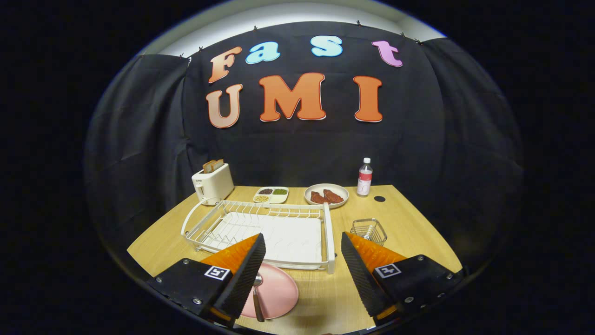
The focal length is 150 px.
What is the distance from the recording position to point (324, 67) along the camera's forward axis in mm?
592

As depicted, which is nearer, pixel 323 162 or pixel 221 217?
pixel 221 217

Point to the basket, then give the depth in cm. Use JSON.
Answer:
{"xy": [368, 231], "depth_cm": 35.1}

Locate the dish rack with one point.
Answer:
[260,230]

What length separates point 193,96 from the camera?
66.9cm

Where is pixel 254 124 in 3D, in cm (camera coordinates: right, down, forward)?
(-24.6, -29.5, 73.7)

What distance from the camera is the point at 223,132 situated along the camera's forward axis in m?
0.768

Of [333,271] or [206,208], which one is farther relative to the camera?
[206,208]

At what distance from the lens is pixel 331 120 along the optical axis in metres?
0.693

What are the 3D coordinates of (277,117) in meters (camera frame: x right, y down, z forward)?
(-0.118, -0.323, 0.714)

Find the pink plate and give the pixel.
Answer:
(279, 293)

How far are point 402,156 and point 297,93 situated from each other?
26.71 inches

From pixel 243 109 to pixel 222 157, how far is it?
34.5 centimetres

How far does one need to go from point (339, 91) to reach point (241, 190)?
74.9 centimetres

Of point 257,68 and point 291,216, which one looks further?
point 257,68

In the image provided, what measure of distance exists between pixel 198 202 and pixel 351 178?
0.781m

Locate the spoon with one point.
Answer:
(256, 298)

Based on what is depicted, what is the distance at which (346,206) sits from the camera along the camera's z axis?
21.99 inches

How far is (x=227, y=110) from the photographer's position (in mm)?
718

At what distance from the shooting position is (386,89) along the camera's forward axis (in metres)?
0.592

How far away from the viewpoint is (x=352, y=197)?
63.0 cm

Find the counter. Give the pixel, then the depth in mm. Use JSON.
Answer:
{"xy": [409, 218], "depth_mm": 417}
